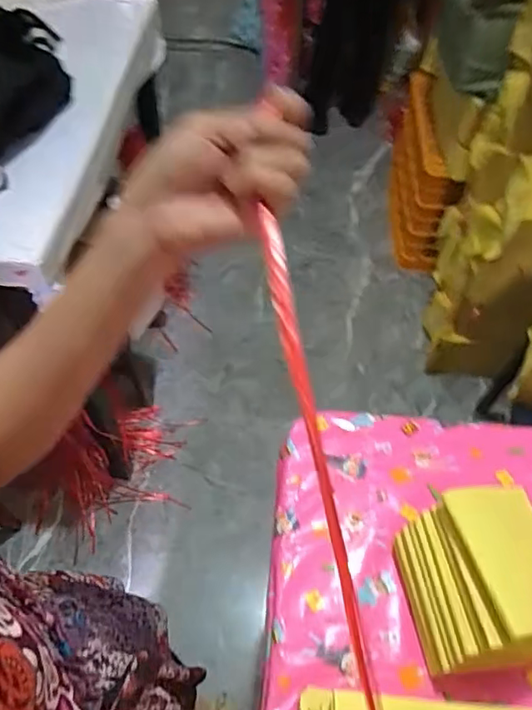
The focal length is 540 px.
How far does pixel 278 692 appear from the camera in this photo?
563 millimetres

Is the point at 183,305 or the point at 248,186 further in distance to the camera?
the point at 183,305

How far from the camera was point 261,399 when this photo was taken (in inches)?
64.17

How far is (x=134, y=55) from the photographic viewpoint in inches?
58.86

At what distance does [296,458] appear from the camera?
0.731 meters

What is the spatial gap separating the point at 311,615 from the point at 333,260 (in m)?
1.549

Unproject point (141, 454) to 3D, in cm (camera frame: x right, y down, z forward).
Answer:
(-36.7, 29.8, 155.1)

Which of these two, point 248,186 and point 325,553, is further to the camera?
point 325,553

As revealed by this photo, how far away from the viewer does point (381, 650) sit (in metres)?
0.598

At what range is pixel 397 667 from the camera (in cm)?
58.8

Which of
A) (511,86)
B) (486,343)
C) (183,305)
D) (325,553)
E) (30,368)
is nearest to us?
(30,368)

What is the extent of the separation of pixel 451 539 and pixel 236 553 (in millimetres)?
921

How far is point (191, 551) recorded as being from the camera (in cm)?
139.7

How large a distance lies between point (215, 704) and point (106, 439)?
0.696 metres

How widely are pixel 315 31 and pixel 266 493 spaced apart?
192.0 cm

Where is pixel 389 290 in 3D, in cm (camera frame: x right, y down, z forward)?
(44.7, -22.6, 203.1)

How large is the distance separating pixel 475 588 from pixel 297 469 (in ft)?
0.870

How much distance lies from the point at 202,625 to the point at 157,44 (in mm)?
1446

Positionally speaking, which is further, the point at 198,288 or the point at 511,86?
the point at 198,288

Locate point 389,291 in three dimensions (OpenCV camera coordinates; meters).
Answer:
(0.448, -0.220, 2.036)

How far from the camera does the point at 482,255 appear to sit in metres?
1.388

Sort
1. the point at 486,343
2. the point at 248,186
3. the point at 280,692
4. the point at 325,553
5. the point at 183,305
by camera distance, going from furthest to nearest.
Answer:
1. the point at 183,305
2. the point at 486,343
3. the point at 325,553
4. the point at 280,692
5. the point at 248,186

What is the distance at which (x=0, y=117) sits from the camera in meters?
1.078
